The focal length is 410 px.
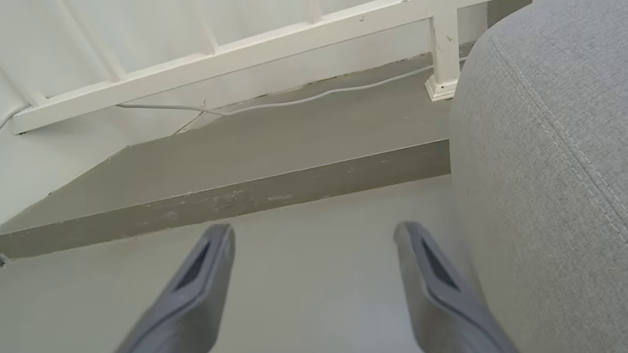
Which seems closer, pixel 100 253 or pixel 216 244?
pixel 216 244

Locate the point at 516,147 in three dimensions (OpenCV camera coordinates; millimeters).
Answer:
(137, -19, 280)

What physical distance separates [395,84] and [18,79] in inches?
28.85

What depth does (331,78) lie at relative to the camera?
0.950 meters

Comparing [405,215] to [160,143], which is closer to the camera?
[405,215]

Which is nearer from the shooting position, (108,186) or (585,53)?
(585,53)

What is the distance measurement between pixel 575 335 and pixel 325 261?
0.445 metres

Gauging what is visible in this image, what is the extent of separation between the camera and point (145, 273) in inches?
28.09

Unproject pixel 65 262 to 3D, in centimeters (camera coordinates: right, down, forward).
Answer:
(-51.1, 17.6, 80.2)

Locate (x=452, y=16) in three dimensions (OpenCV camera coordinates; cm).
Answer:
(22.3, -25.6, 67.3)

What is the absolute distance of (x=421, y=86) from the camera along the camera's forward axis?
798mm

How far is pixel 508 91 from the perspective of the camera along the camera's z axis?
311 millimetres

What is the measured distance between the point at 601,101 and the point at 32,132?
96.1 centimetres

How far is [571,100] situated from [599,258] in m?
0.108

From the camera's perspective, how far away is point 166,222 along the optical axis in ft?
2.566

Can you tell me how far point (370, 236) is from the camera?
640 mm

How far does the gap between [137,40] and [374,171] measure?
0.642 metres

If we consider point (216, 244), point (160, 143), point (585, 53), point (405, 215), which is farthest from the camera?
point (160, 143)

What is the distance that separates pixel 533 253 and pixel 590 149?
0.067 metres

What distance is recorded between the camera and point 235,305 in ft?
1.995

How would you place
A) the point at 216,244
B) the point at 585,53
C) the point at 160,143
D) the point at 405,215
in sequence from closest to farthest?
the point at 216,244 < the point at 585,53 < the point at 405,215 < the point at 160,143

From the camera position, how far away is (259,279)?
0.635 m

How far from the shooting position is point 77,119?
0.883 meters
